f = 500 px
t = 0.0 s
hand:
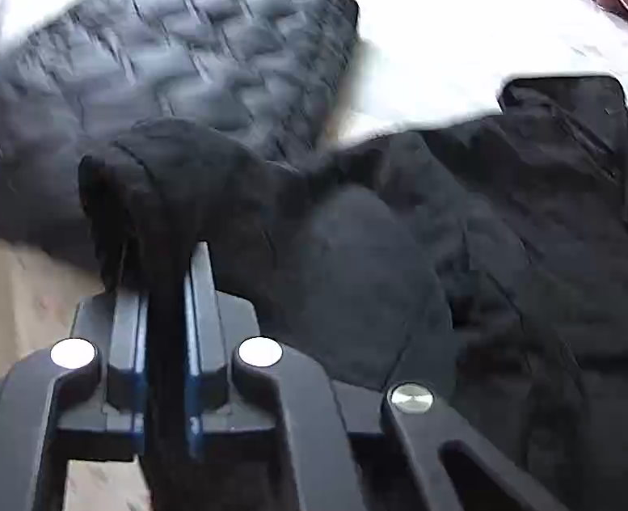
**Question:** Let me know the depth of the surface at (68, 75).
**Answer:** 39.6 cm

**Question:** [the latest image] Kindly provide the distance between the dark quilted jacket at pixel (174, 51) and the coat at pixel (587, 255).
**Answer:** 46.0 cm

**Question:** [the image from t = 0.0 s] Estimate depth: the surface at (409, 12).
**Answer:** 86.2 cm

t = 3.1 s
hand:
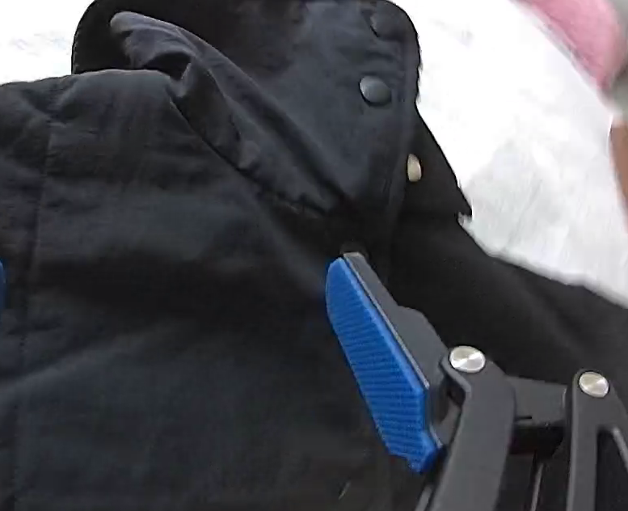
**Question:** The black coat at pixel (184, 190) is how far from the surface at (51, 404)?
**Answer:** 9.3 cm

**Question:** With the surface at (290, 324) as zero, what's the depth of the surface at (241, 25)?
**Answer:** 4.4 cm

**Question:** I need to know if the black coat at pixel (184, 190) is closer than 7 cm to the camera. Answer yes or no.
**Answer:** No

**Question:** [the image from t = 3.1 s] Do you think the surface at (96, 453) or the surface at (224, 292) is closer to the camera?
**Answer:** The surface at (96, 453)

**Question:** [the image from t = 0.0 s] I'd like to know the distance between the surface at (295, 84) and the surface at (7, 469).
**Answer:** 48.7 cm

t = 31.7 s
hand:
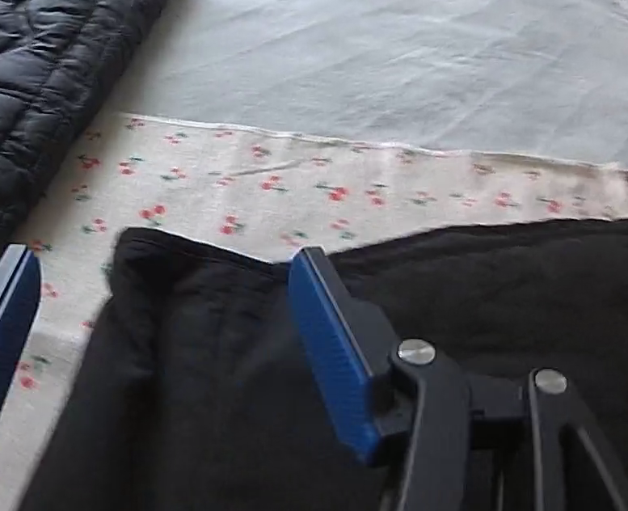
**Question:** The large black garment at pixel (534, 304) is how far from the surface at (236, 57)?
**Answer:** 31.5 cm

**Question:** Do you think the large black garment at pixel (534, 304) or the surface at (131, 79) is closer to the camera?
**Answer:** The large black garment at pixel (534, 304)

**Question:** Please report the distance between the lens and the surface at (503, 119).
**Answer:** 39.0 cm

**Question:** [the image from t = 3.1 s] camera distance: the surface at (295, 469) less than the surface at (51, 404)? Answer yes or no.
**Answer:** No

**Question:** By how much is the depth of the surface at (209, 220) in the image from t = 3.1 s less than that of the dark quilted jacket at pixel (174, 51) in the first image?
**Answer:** 28.1 cm

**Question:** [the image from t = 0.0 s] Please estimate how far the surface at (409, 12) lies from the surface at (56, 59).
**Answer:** 68.8 cm

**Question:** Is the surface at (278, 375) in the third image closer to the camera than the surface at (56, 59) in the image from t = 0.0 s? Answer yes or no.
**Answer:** Yes

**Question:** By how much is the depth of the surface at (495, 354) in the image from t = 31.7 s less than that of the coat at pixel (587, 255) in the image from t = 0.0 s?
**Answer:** 18.5 cm

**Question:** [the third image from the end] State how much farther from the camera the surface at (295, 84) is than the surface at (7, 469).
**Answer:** 44.0 cm

